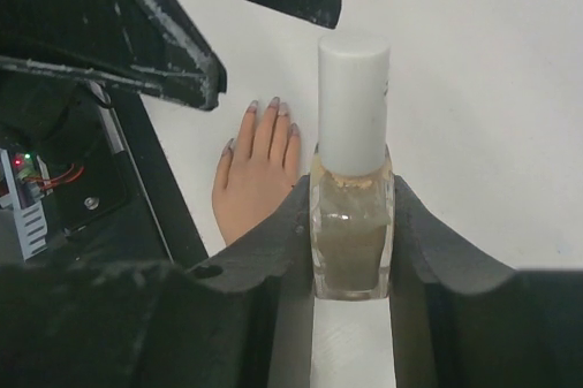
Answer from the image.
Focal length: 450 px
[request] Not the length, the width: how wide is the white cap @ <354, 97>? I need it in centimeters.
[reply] 1.6 cm.
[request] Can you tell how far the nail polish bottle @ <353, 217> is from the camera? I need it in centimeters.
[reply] 10.8 cm.
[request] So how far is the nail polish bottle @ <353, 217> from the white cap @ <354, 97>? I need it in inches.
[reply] 1.1 in.
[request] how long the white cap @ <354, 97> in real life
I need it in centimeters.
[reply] 3.3 cm.
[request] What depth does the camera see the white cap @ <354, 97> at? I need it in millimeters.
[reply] 100 mm.
